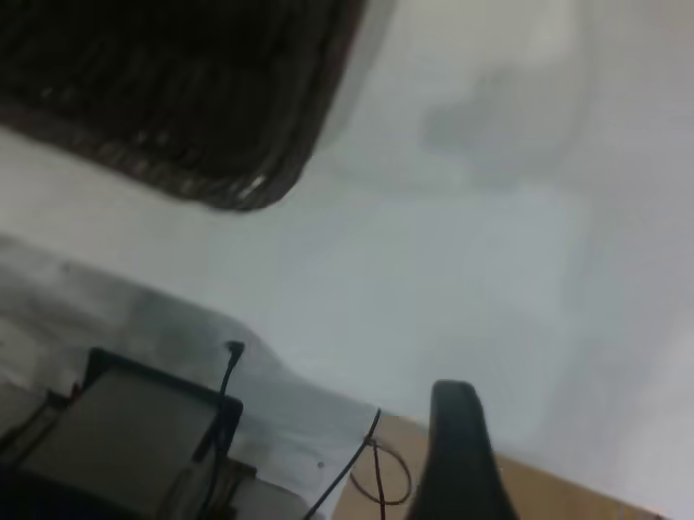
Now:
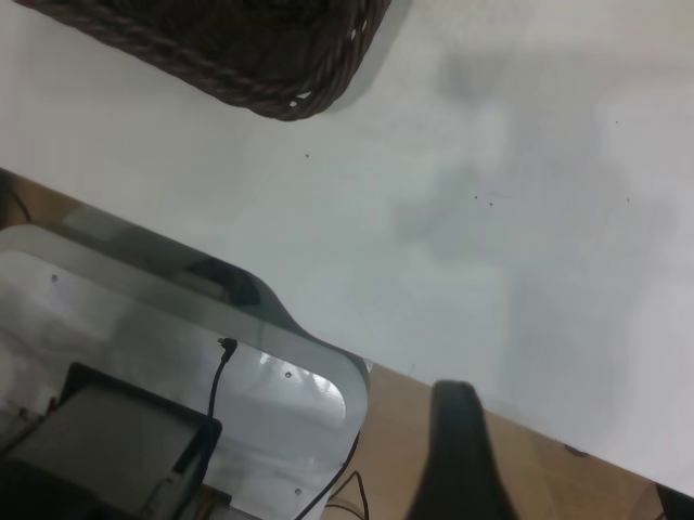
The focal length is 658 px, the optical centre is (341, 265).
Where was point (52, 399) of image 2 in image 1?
[75, 383]
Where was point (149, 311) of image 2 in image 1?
[160, 297]
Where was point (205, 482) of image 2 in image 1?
[230, 456]
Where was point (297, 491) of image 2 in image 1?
[320, 464]
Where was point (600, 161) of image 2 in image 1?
[612, 200]
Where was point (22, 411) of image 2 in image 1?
[49, 393]
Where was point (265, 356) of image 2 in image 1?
hidden
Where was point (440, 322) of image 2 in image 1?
[439, 366]
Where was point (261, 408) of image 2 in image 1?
[280, 388]
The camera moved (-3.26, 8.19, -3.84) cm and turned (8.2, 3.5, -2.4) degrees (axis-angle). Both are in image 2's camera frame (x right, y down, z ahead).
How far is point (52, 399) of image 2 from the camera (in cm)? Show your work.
Match in image 1: (75, 383)
Lens distortion: small
Corrected for the turn = (75, 383) rotated by (-8.2, -3.5, 2.4) degrees = (9, 475)
Shift in y = 475 - 399 = 76 px
Pixels from centre = 475 - 265 = 210 px
Depth = (focal length * move down - pixels from centre * move ahead) / shift = (658 * 8.19 - 210 * (-3.84)) / 76 = (5389.02 - (-806.4)) / 76 = 6195.42 / 76 = 81.5 cm
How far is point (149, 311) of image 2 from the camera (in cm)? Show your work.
Match in image 1: (160, 297)
Lens distortion: small
Corrected for the turn = (160, 297) rotated by (-8.2, -3.5, 2.4) degrees = (109, 385)
Shift in y = 385 - 311 = 74 px
Pixels from centre = 385 - 265 = 120 px
Depth = (focal length * move down - pixels from centre * move ahead) / shift = (658 * 8.19 - 120 * (-3.84)) / 74 = (5389.02 - (-460.8)) / 74 = 5849.82 / 74 = 79.1 cm
